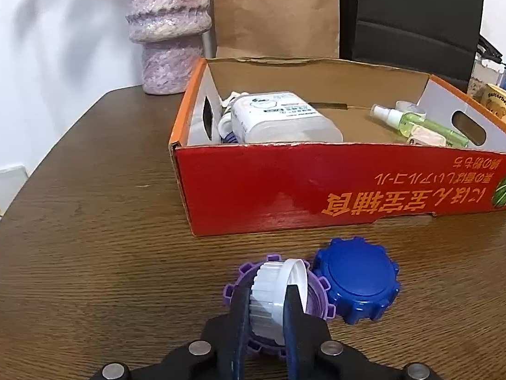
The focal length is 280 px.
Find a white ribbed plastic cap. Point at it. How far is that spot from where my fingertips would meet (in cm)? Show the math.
Where the fingertips would meet: pixel (264, 293), depth ≈ 13.1 cm
White ribbed plastic cap: pixel (273, 277), depth ≈ 12.0 cm
Ahead = object depth − fingertip depth = 12.0 − 13.1 = -1.1 cm
Right of the fingertips ≈ 0.4 cm
Down from the fingertips ≈ -1.0 cm
Straight-line distance = √(ahead² + right² + down²) = √((-1.1)² + 0.4² + (-1.0)²) = 1.5 cm
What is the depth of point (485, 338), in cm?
12.7
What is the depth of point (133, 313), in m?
0.144
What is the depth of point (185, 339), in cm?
13.5
